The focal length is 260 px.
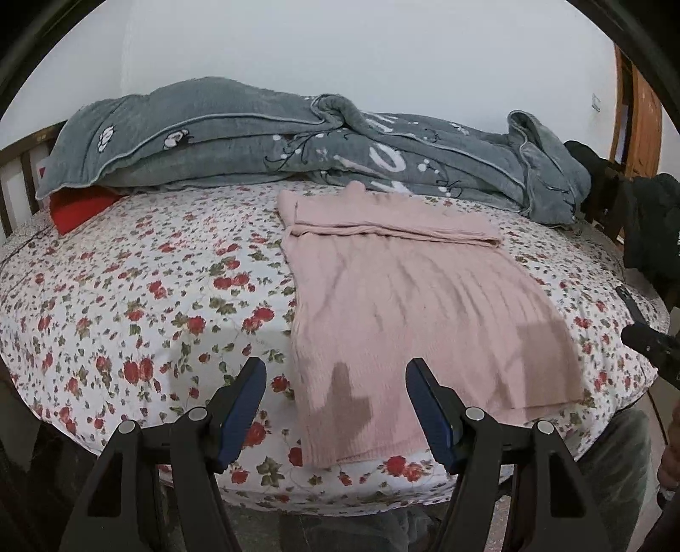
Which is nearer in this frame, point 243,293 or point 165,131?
point 243,293

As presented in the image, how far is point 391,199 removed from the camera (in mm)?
522

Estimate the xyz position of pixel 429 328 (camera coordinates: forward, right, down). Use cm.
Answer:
(23.8, 8.9, 3.2)

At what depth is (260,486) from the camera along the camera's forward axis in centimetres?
15.6

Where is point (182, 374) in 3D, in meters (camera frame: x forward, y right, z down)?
(0.197, -0.136, 0.070)

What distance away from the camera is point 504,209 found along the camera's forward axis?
0.618 metres

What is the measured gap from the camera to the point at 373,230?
37.3 cm

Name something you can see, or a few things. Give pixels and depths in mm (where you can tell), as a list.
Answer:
- pink knit garment (417, 306): 256 mm
- grey blanket (298, 140): 535 mm
- red cushion (81, 204)

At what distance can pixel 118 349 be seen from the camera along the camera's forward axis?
19.5 cm

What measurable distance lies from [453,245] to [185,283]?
0.383 metres

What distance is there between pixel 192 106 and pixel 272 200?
0.338 meters

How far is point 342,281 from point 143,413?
24.8cm

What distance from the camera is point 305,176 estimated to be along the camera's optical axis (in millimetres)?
656

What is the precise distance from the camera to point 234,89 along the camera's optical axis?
0.478 metres

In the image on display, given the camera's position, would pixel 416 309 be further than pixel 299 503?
Yes

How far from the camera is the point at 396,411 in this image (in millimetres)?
196

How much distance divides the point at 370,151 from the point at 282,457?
0.609 m

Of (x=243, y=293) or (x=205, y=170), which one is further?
(x=205, y=170)
